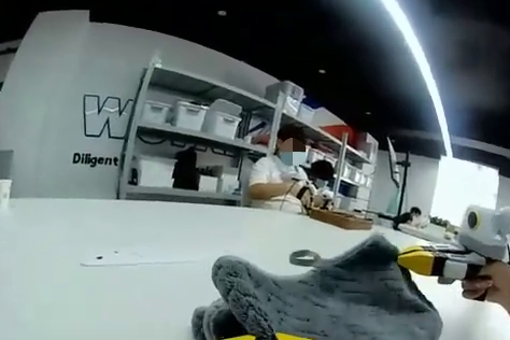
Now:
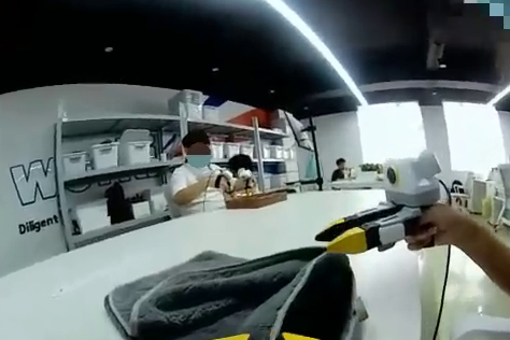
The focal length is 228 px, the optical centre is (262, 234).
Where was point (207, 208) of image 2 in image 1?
[284, 208]
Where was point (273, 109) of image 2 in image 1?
[362, 131]
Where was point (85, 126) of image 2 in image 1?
[177, 80]
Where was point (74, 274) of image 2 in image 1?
[125, 236]
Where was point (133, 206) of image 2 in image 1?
[201, 177]
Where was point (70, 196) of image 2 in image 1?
[139, 144]
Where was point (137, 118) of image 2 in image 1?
[233, 91]
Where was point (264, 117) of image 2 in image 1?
[352, 136]
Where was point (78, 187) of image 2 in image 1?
[149, 138]
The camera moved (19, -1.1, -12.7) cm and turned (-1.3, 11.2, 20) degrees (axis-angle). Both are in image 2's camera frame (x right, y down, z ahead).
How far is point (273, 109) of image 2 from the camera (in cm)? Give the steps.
Match in image 1: (362, 131)
Lens distortion: too large to triangulate
Depth by eye ≈ 488.6 cm
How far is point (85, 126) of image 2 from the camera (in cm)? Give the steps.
Match in image 1: (177, 80)
Lens distortion: too large to triangulate
Depth by eye ≈ 160.2 cm
